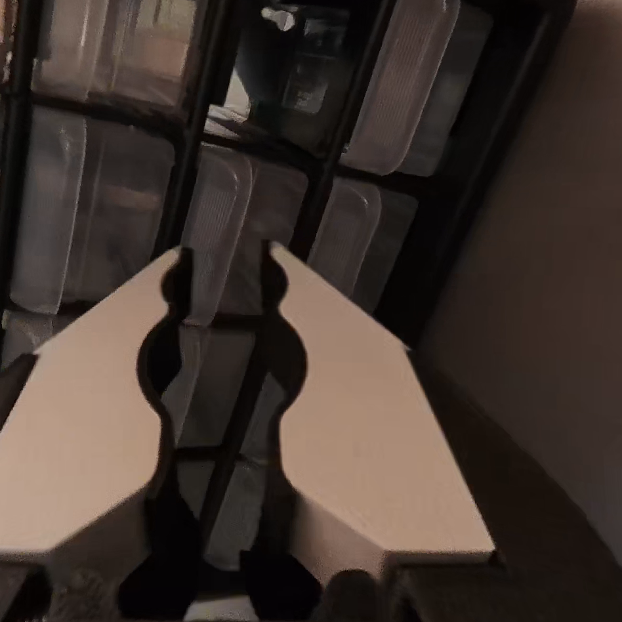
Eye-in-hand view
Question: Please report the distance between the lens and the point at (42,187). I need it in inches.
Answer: 5.0 in

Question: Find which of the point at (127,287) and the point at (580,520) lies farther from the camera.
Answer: The point at (127,287)

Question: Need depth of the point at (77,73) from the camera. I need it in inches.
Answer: 4.6 in

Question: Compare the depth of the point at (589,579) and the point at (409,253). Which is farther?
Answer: The point at (409,253)

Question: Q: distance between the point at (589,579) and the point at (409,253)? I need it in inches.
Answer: 5.7 in

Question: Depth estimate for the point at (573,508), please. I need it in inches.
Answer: 3.0 in

